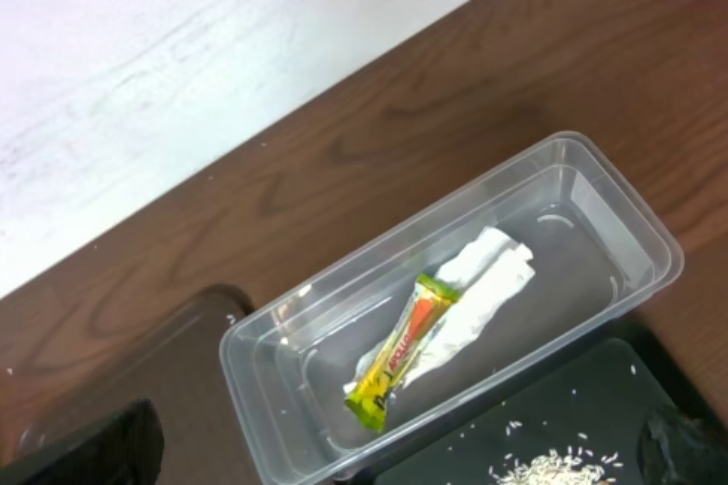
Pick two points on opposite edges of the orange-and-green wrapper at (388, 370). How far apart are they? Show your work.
Actual span: about 13.4 cm
Endpoints: (359, 421), (440, 283)
Span in pixels = sqrt((440 - 359)^2 + (421 - 283)^2) = 160 px
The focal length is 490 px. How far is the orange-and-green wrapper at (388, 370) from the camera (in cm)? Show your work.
Distance = focal length * actual span / span in pixels = 490 * 13.4 / 160 = 41.0 cm
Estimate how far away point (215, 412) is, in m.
0.471
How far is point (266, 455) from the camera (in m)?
0.343
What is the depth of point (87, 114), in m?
0.444
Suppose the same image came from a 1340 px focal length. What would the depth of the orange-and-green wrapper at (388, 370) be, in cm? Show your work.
Distance = focal length * actual span / span in pixels = 1340 * 13.4 / 160 = 112.2 cm
